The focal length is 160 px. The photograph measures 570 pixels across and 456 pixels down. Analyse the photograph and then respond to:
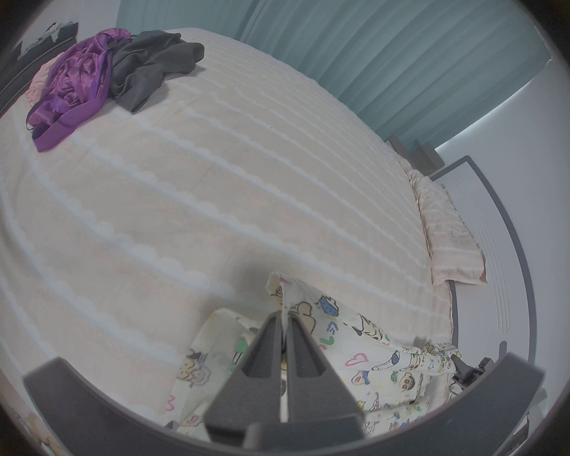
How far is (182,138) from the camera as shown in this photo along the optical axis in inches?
7.66

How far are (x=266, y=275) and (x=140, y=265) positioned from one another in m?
0.131

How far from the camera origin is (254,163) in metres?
0.242

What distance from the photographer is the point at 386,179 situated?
0.549 meters

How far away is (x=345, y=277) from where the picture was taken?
239mm

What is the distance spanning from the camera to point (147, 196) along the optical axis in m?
0.146

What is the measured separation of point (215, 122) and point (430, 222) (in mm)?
846

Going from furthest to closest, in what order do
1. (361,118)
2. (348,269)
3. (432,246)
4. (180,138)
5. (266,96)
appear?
1. (361,118)
2. (432,246)
3. (266,96)
4. (348,269)
5. (180,138)

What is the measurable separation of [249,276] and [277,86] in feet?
1.948

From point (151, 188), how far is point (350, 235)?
0.311 meters

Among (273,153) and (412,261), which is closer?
(273,153)

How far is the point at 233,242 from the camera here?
0.582 feet

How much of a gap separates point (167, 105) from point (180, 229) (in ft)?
0.790

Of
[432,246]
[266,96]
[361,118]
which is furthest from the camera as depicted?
[361,118]

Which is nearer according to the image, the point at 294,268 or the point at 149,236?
the point at 149,236

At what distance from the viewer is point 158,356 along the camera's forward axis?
3.82 inches

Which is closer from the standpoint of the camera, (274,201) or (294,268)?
(294,268)

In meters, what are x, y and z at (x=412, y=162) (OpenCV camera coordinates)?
(1.091, -0.561, 1.118)

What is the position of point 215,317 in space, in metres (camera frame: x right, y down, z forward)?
(-0.065, 0.084, 0.133)

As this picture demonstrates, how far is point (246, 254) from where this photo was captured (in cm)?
17.8

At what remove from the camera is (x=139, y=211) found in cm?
13.7

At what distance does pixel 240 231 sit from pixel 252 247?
0.024 m

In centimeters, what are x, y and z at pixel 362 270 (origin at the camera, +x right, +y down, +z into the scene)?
(13.7, 7.6, 26.8)
